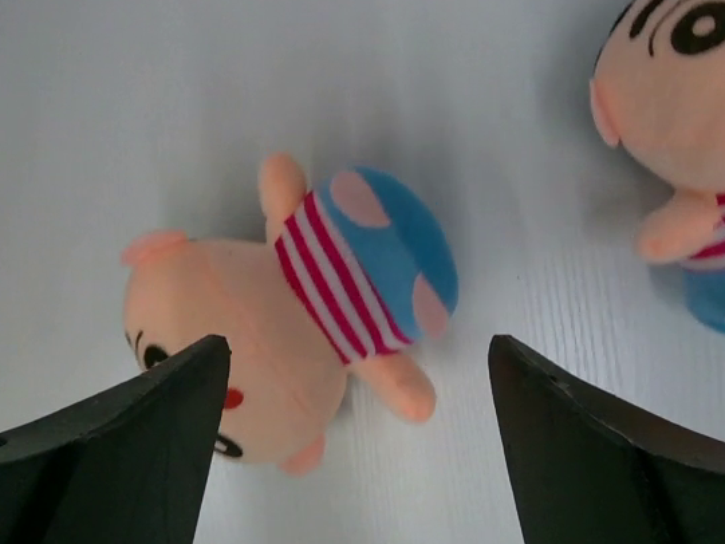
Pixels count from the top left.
1. How far apart are point (430, 161) and point (66, 497) in real space, point to point in cm?
About 25.3 centimetres.
2. Tell me if point (224, 367) is beyond 7 centimetres from the camera.
Yes.
3. Give me the range from the camera to point (66, 497). Use cm.
About 6.9 centimetres.
4. Which is at a greater distance from the camera, point (501, 413) or point (430, 161)?
Point (430, 161).
5. what depth is point (467, 94) at
Use cm.
About 28.6 centimetres.
6. Check whether the distance from the camera to point (337, 14) exceeds 50 centimetres.
No.
